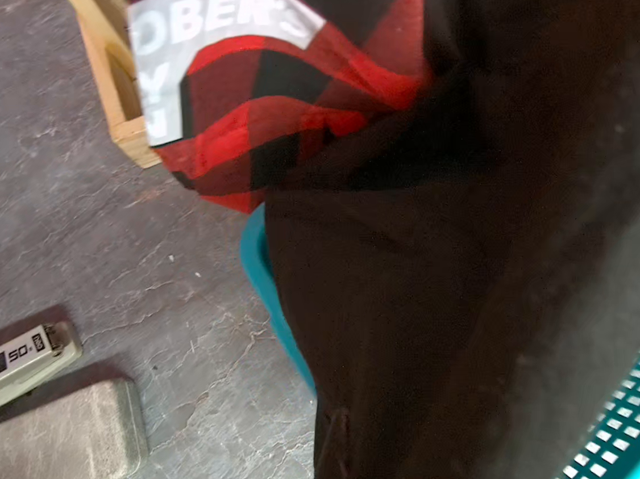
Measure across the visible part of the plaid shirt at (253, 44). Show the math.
Real size ≈ 11.4 cm
Edge pixels: (130, 44), (422, 44)
Size in the image = 422 − 130 = 292 px
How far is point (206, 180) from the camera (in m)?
0.232
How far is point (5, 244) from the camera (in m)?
0.350
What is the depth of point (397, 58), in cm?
17.2
